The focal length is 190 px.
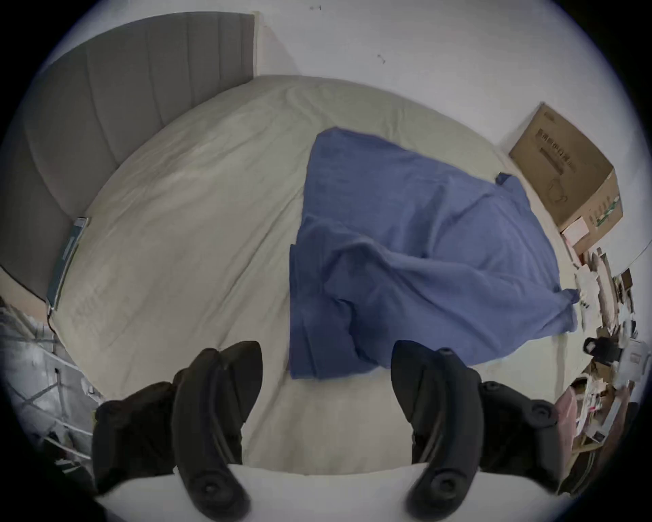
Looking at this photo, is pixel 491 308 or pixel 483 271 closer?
pixel 491 308

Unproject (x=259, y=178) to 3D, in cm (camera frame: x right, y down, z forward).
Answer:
(-8.3, -10.3, 21.7)

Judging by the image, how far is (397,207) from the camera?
0.738ft

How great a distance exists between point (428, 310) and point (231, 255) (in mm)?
193

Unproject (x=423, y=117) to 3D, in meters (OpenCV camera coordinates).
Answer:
(0.342, -0.511, 0.501)

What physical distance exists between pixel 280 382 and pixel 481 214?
37.9 centimetres

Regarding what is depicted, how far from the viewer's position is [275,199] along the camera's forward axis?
20.3cm

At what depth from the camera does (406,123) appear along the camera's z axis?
408 mm

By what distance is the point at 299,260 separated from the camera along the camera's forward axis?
17.2 cm

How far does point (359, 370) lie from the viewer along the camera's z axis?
0.13m

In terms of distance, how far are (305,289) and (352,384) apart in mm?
87

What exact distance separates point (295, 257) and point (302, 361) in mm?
89

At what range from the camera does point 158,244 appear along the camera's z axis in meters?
0.16

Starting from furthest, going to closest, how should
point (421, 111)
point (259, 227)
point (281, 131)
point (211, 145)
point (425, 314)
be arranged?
point (421, 111)
point (281, 131)
point (211, 145)
point (259, 227)
point (425, 314)

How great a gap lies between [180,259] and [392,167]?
0.31 metres

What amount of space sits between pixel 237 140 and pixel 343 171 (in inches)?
7.37

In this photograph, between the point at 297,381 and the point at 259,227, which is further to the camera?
the point at 259,227

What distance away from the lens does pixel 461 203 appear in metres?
0.26

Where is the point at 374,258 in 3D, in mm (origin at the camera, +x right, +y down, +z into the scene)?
(44, -3, 177)

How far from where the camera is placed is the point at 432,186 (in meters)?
0.27

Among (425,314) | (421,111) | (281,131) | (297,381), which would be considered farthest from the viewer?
(421,111)

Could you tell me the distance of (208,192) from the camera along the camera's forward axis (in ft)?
0.65
